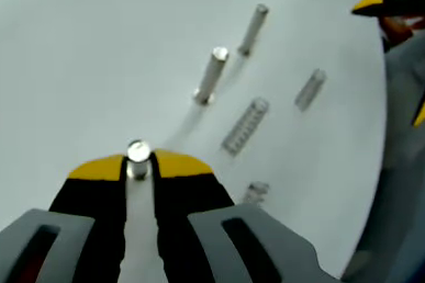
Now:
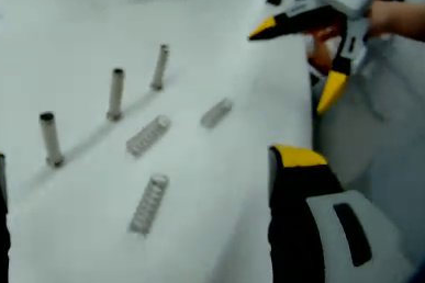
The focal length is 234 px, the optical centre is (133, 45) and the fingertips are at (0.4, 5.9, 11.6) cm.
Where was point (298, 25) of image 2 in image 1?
[401, 8]
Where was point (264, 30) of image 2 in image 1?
[369, 5]
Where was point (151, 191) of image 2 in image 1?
[250, 200]
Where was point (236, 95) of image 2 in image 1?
[327, 67]
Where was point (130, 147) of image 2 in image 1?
[227, 144]
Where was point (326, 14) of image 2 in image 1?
out of view
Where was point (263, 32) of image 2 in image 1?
[368, 8]
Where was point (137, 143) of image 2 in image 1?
[236, 139]
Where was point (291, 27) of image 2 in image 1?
[395, 9]
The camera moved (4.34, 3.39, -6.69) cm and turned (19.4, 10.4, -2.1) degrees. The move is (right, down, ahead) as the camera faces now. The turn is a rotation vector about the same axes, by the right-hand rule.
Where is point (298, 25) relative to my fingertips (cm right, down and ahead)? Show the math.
Same point in image 1: (401, 8)
Lens distortion: too large to triangulate
Estimated depth ≈ 22.3 cm
Right of the camera ≈ 19.3 cm
Down from the camera ≈ -2.3 cm
From the fingertips = (right, down, depth) - fingertips = (19.3, -2.3, 22.3) - (0.4, 5.9, 11.6) = (18.9, -8.2, 10.7) cm
Would the fingertips close on that exact spot? no
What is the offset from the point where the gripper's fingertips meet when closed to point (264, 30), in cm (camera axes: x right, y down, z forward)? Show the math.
Same point in image 1: (369, 5)
Lens distortion: too large to triangulate
Estimated depth ≈ 24.2 cm
Right of the camera ≈ 15.3 cm
Down from the camera ≈ -1.8 cm
From the fingertips = (right, down, depth) - fingertips = (15.3, -1.8, 24.2) - (0.4, 5.9, 11.6) = (14.9, -7.7, 12.6) cm
Would the fingertips close on that exact spot? no
